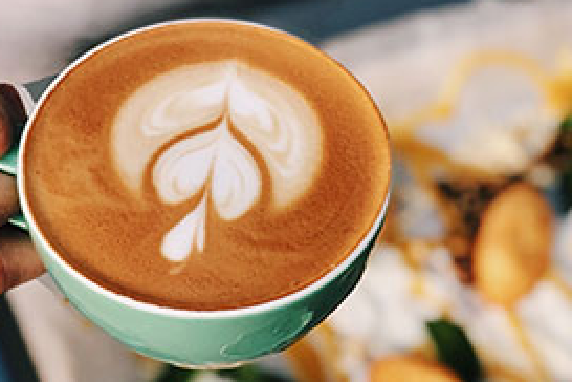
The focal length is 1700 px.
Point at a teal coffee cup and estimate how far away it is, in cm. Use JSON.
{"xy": [174, 317], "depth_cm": 48.4}
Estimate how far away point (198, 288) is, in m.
0.49
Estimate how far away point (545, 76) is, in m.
0.79
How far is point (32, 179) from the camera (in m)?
0.50
